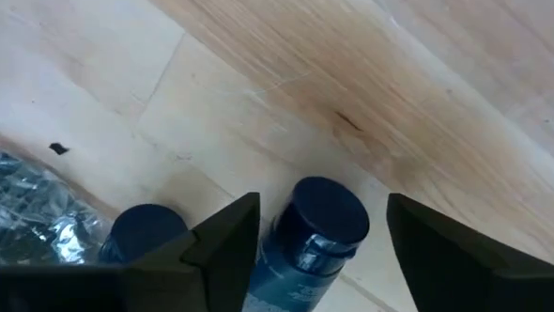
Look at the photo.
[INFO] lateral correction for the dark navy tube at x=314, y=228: left: 0.5 centimeters
